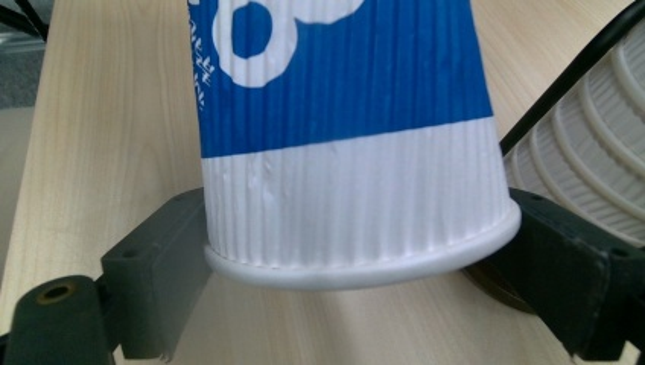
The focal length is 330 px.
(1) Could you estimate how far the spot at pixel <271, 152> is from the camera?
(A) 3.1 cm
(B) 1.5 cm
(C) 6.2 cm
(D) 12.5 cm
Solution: (C) 6.2 cm
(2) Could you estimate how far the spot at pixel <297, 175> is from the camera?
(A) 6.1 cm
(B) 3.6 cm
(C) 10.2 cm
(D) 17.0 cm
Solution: (A) 6.1 cm
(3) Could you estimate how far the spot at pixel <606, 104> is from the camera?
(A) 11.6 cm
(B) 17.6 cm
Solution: (A) 11.6 cm
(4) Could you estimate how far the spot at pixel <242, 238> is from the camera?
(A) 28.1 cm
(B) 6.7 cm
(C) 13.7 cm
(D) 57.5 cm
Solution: (B) 6.7 cm
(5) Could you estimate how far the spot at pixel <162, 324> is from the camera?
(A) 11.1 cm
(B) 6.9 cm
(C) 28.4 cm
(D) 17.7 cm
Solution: (B) 6.9 cm
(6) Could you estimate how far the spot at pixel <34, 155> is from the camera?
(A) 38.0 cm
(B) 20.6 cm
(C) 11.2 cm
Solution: (B) 20.6 cm
